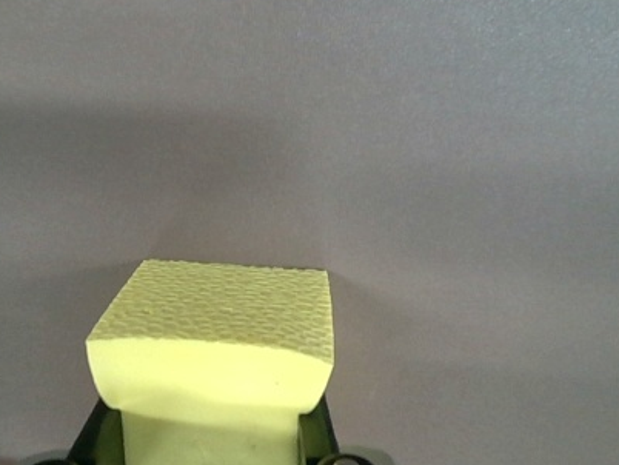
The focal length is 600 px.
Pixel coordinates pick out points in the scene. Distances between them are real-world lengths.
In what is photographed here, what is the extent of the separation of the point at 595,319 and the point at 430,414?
6.3 centimetres

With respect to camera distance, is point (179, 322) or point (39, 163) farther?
point (39, 163)

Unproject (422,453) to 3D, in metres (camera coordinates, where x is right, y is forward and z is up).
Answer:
(0.039, 0.216, -0.077)

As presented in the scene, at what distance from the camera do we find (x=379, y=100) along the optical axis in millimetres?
184

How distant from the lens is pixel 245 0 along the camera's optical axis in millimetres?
175

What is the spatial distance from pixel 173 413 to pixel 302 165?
3.41 inches

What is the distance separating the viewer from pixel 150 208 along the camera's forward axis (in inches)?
7.44

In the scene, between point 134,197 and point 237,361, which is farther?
point 134,197

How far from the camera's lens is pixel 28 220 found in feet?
0.618

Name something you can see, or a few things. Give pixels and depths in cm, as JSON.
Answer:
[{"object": "yellow block", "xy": [213, 361], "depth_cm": 13.1}]

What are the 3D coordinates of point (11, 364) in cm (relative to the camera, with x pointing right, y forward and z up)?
(-10.4, 20.1, -4.6)

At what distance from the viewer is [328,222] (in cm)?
19.3

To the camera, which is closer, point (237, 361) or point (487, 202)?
point (237, 361)

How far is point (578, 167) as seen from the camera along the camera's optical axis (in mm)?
192

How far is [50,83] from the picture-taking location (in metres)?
0.178

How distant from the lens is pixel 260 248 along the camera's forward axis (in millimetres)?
194

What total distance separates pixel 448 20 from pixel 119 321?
12.7 cm
